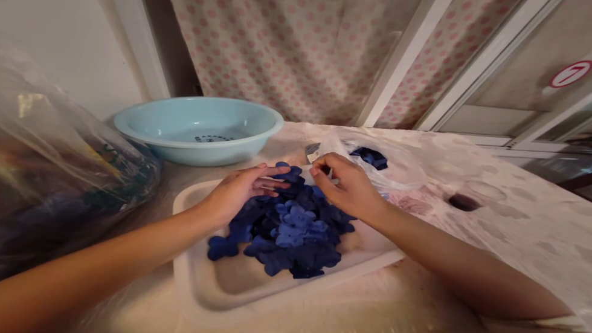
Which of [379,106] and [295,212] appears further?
[379,106]

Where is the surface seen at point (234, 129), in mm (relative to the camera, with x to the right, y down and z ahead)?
(-202, -162, 597)

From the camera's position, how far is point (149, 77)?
1.802 ft

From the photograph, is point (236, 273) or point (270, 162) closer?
point (236, 273)

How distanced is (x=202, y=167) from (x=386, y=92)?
2.251 feet

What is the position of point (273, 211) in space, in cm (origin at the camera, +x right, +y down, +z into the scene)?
(-3.4, 8.9, 28.4)

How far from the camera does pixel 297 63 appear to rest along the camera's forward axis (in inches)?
26.35

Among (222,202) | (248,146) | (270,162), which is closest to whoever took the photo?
(222,202)

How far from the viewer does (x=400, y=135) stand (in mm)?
748

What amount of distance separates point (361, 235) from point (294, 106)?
0.692 meters

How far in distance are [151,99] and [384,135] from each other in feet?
2.777

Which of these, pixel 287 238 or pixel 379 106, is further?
pixel 379 106

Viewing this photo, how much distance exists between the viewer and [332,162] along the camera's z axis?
24.4 cm

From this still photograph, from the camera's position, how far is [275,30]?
0.575 m

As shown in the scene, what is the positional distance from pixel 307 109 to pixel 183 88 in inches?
20.65

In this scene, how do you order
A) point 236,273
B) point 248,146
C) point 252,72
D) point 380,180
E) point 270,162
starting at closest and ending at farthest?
1. point 236,273
2. point 380,180
3. point 248,146
4. point 270,162
5. point 252,72

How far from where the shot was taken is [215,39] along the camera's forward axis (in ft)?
1.860

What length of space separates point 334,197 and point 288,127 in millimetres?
506

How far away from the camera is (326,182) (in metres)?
0.237

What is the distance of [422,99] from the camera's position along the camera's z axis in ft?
2.864

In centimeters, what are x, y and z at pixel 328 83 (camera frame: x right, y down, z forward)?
(12.6, -42.8, 72.8)

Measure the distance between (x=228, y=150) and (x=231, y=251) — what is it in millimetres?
222

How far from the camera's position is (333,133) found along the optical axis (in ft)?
1.117
